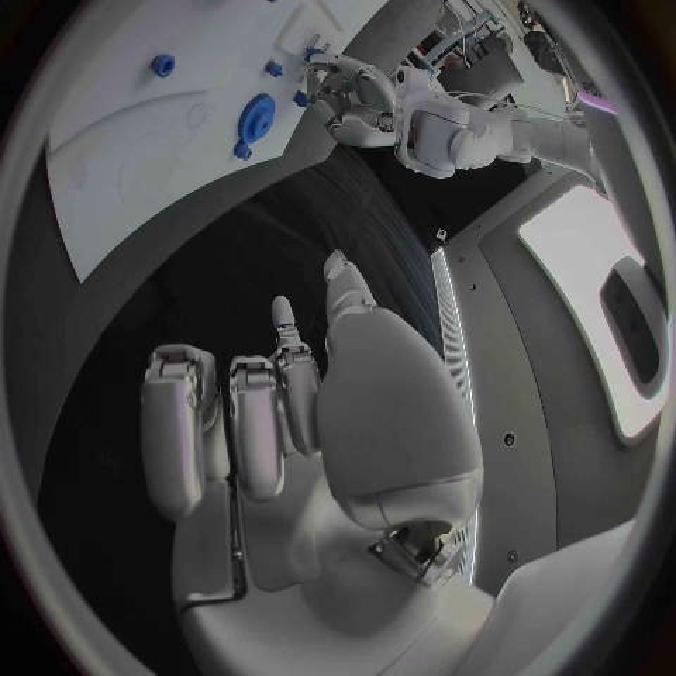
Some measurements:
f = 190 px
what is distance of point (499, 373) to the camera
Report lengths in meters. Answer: 1.14 m
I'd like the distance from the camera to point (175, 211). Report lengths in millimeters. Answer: 177 mm
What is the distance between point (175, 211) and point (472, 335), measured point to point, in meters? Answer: 2.06 m
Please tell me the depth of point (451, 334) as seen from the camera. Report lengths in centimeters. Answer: 178 cm
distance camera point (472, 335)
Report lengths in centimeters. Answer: 153 cm
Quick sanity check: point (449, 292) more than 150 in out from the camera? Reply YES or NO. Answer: NO
